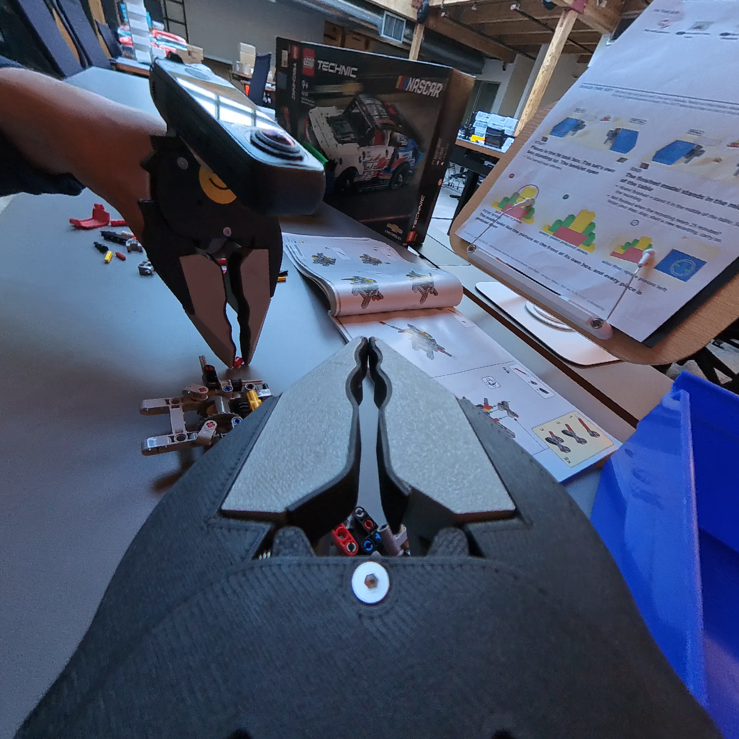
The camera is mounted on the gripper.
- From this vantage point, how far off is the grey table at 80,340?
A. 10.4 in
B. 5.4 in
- A
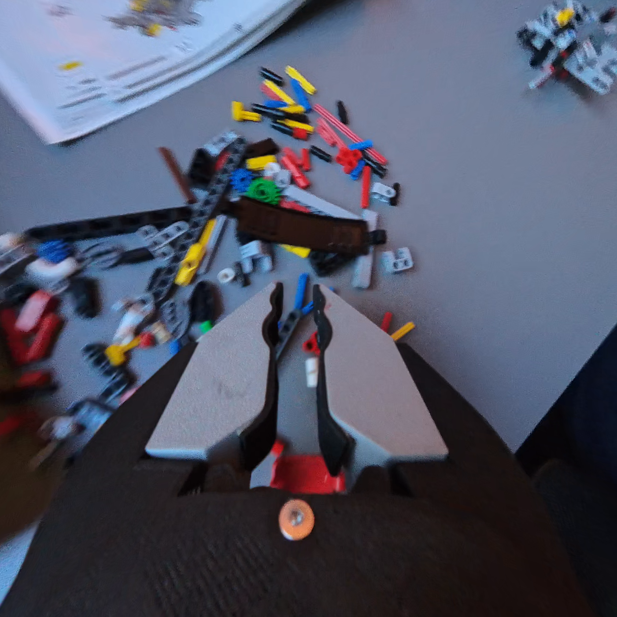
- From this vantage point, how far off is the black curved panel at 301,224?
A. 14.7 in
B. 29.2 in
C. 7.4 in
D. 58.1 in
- C
